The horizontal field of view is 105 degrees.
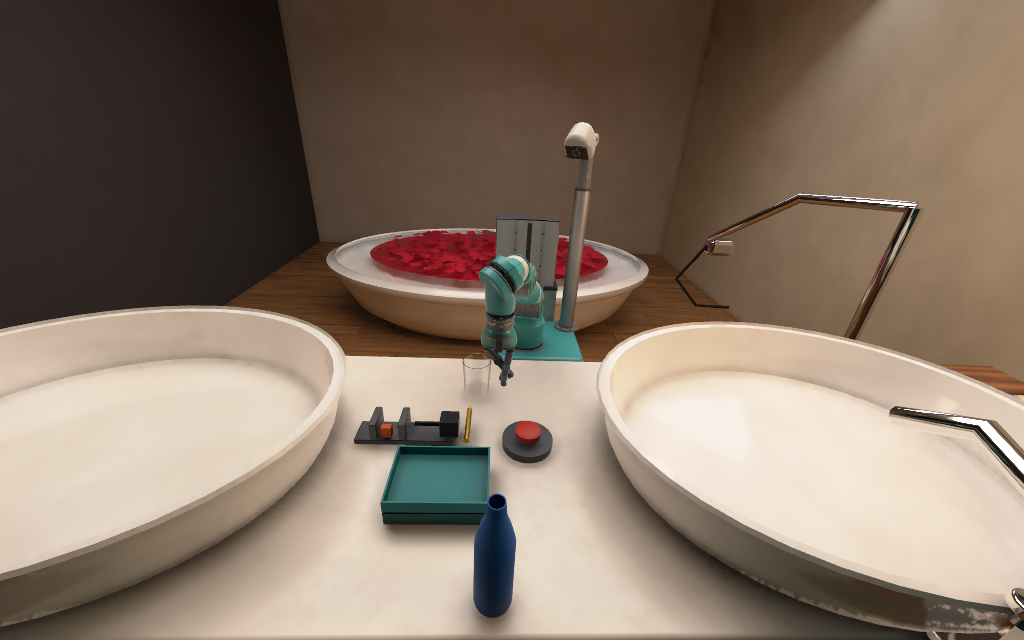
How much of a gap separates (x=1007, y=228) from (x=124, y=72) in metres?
4.628

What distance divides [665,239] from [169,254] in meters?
4.980

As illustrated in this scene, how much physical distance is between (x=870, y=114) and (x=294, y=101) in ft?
16.626

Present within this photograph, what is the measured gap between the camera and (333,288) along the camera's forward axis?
370.6 centimetres

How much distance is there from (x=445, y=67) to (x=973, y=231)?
4.389 m

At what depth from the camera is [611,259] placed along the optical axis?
11.501ft

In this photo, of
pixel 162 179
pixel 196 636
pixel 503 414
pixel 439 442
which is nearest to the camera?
pixel 196 636

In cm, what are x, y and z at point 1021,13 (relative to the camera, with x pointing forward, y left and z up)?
(165.3, -214.7, 129.1)

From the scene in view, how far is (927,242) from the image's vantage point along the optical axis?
1986 millimetres

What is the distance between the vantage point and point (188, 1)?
9.245ft

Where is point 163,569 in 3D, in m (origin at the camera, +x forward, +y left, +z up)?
(0.585, 0.519, -0.372)

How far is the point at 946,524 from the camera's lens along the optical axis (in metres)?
0.713

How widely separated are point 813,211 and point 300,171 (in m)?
4.931

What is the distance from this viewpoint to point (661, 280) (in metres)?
4.339

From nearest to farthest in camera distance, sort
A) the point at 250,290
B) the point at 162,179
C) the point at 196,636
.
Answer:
1. the point at 196,636
2. the point at 162,179
3. the point at 250,290

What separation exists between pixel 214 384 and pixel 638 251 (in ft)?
16.392

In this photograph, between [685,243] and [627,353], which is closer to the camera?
[627,353]

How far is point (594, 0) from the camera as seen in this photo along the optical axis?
157.53 inches

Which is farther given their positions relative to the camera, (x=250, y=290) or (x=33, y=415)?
(x=250, y=290)

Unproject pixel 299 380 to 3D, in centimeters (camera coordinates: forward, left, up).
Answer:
(100.4, 54.4, -15.5)

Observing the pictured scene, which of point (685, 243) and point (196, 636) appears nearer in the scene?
point (196, 636)

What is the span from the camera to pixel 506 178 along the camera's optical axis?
4.752m

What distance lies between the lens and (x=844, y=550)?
2.161 feet
